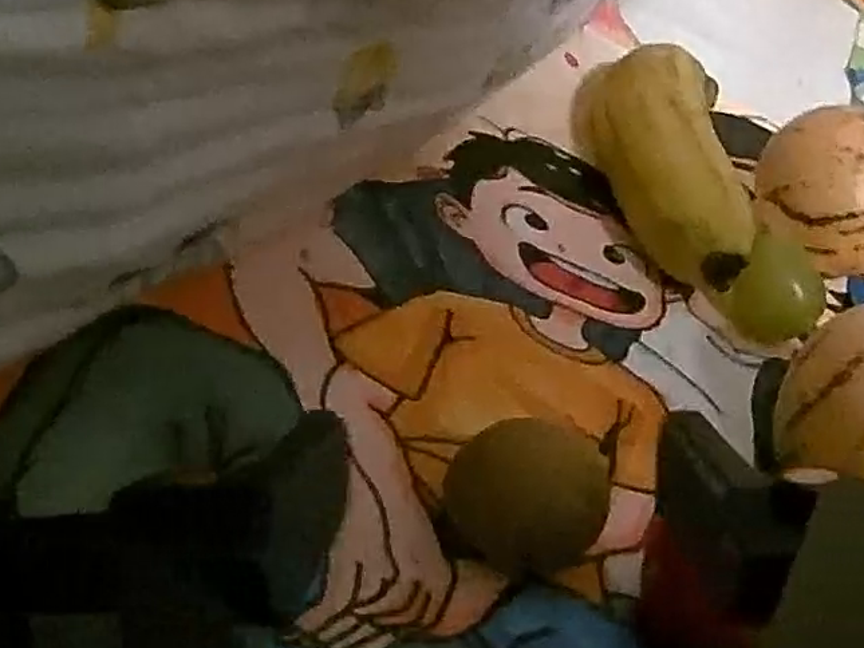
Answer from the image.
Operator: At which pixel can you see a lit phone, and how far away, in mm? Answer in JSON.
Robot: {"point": null, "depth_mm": null}
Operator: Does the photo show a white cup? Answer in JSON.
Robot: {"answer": false}
